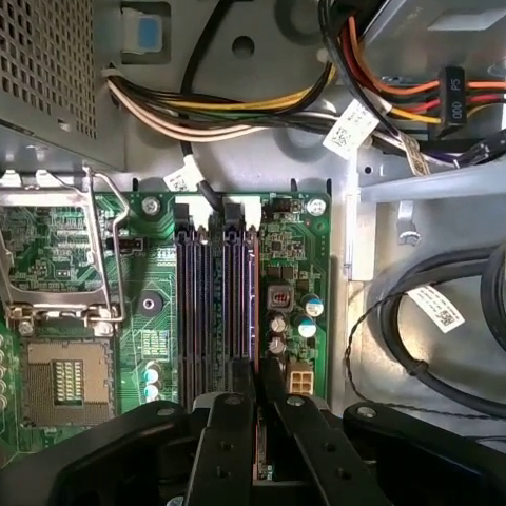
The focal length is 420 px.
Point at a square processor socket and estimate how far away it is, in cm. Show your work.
Position in the image: (61, 384)
Edge pixels: (24, 384), (112, 381)
Size in pixels = √((112 - 24)² + (384 - 381)²) = 88 px
Physical size ≈ 4.0 cm
Distance = focal length × physical size / size in pixels = 420 × 4.0 / 88 = 19.1 cm
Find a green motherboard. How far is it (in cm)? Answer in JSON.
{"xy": [152, 306], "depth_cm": 18.6}
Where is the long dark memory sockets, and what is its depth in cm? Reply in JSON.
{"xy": [203, 295], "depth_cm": 17.3}
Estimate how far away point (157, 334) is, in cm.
18.7
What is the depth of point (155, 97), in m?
0.167
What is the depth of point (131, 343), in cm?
18.8
